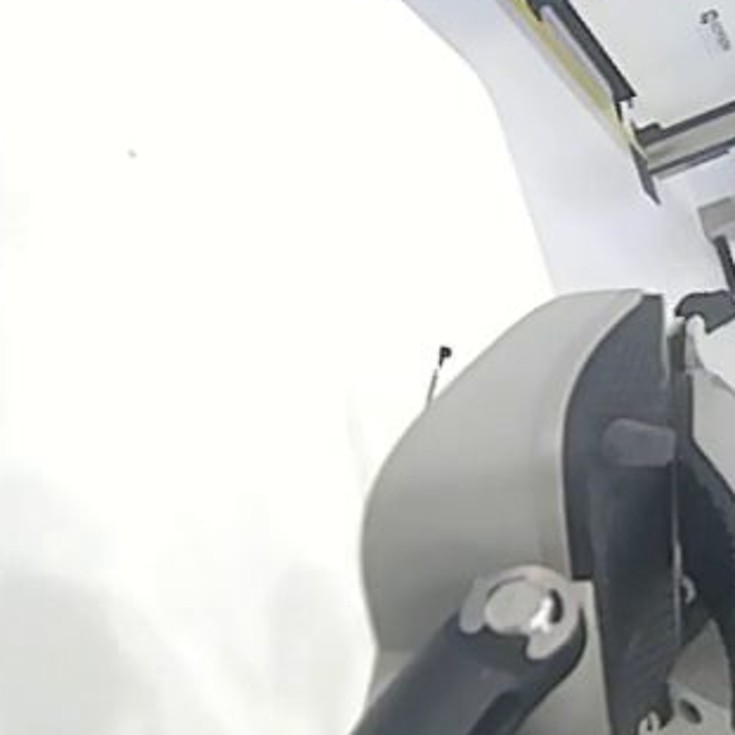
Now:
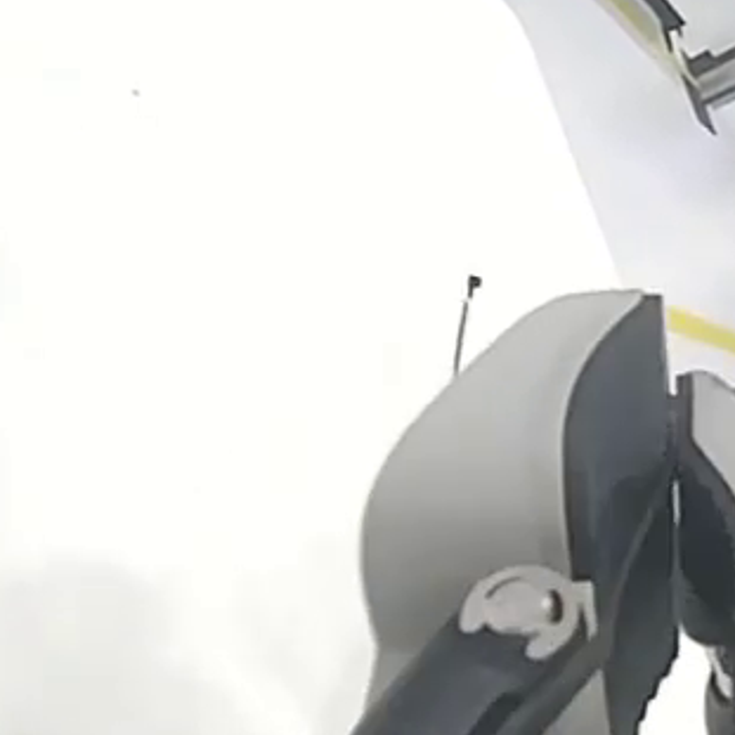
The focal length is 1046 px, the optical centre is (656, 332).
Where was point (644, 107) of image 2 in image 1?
[594, 172]
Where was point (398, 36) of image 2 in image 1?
[375, 89]
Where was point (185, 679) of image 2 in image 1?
[143, 699]
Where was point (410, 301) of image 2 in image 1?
[372, 344]
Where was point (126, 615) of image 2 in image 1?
[91, 631]
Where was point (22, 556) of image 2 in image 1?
out of view
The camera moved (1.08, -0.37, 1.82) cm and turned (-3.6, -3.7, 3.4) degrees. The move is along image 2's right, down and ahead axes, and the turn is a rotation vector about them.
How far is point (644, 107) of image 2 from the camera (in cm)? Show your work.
Same point in image 1: (594, 172)
Lens distortion: small
Corrected for the turn = (594, 172) rotated by (3.6, 3.7, -3.4) degrees = (650, 106)
Shift in x = 650 - 644 = 6 px, too small to triangulate
Depth by eye ≈ 263.5 cm
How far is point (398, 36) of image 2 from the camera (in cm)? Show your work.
Same point in image 1: (375, 89)
Lens distortion: small
Corrected for the turn = (375, 89) rotated by (3.6, 3.7, -3.4) degrees = (427, 38)
Shift in x = 427 - 398 = 29 px
Pixels from centre = 427 - 656 = -229 px
Depth = (focal length · move right - pixels from centre · move ahead) / shift = (1046 · 1.08 - (-229) · 1.82) / 29 = (1129.68 - (-416.78)) / 29 = 1546.46 / 29 = 53.3 cm
